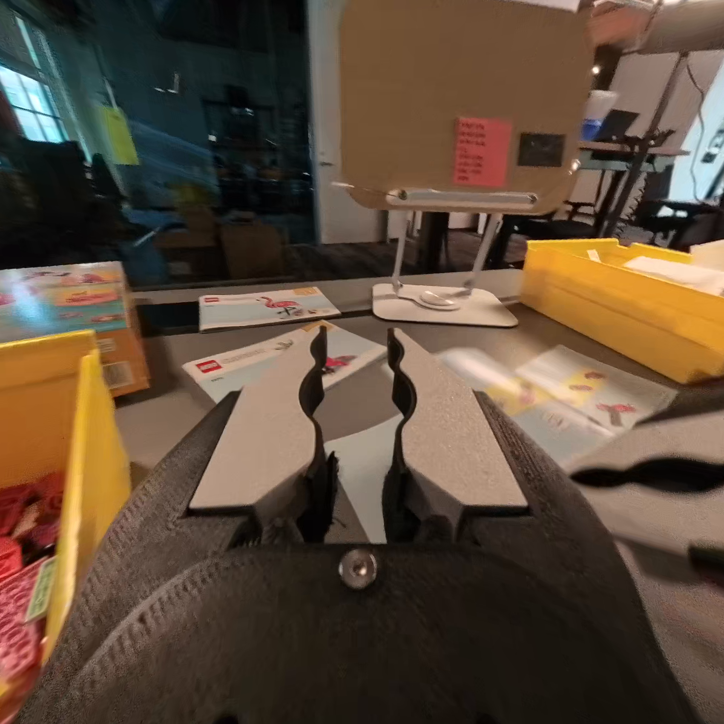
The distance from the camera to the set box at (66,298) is 32.0 cm.
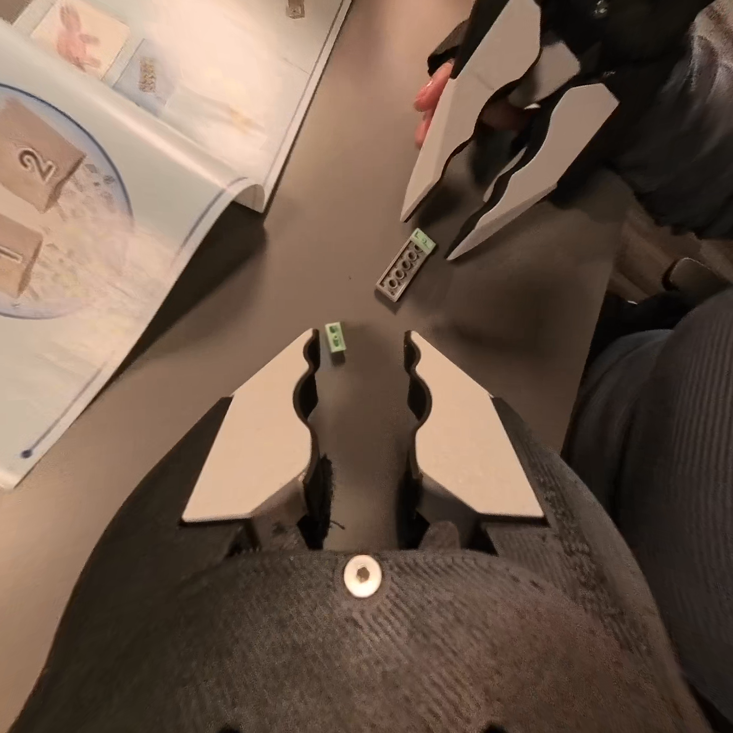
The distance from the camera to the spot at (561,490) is 6.8 cm.
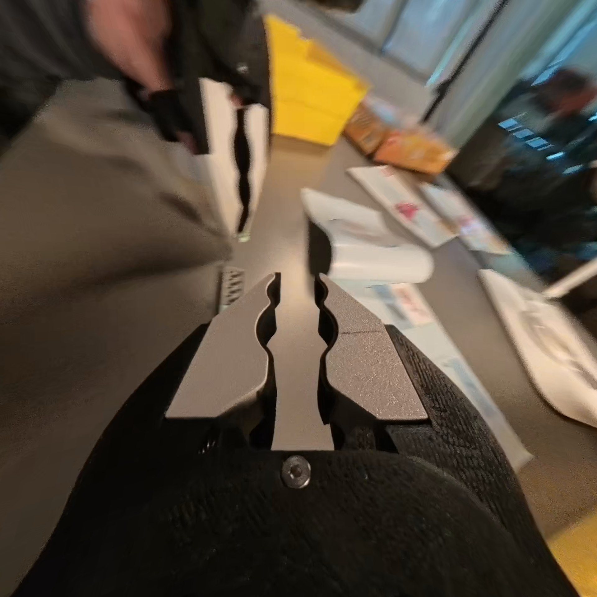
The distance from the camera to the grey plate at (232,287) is 19.8 cm.
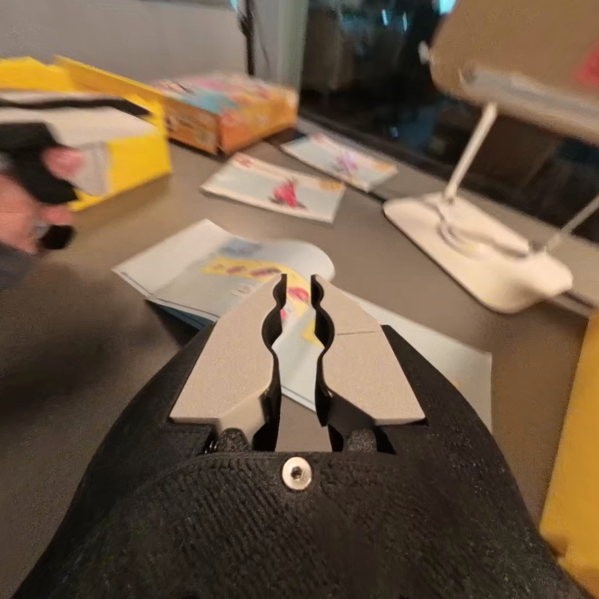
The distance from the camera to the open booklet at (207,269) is 26.2 cm.
